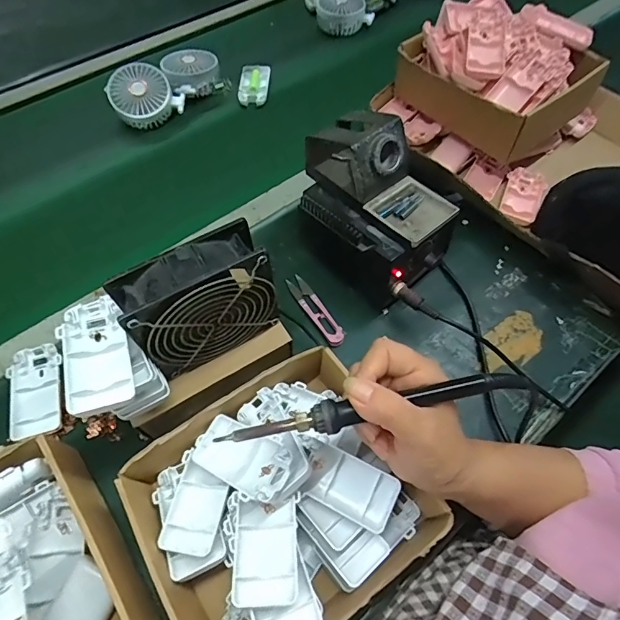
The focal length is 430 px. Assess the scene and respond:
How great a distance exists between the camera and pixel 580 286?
497 millimetres

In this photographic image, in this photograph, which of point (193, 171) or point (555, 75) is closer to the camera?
point (555, 75)

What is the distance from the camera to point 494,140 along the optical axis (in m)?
0.558

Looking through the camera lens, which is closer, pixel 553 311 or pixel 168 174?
pixel 553 311

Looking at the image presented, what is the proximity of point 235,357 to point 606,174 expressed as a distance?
470 mm

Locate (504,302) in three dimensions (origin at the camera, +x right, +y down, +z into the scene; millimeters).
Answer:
(228, -8, 507)

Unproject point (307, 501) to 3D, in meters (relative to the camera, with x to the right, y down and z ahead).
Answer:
(-0.002, 0.159, 0.358)

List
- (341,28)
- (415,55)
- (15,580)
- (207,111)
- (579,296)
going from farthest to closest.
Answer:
(341,28), (207,111), (415,55), (579,296), (15,580)

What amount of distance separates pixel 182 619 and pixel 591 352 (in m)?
0.465

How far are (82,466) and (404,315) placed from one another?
0.364 m

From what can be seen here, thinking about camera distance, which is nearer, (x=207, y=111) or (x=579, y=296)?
(x=579, y=296)

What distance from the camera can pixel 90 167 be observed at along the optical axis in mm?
692

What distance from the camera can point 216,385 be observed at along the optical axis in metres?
0.430

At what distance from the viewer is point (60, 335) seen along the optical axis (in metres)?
0.335

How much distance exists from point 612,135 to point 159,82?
27.02 inches

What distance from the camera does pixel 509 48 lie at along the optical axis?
0.573 meters

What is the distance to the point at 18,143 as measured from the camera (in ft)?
2.145

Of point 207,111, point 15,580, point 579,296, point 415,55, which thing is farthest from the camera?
point 207,111

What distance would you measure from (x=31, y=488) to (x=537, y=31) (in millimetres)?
790

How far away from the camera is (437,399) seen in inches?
11.19

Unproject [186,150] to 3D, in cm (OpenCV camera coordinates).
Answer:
(-20.2, -26.1, 70.3)

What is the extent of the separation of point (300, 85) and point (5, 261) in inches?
21.32

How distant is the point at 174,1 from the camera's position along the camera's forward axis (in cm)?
101.3
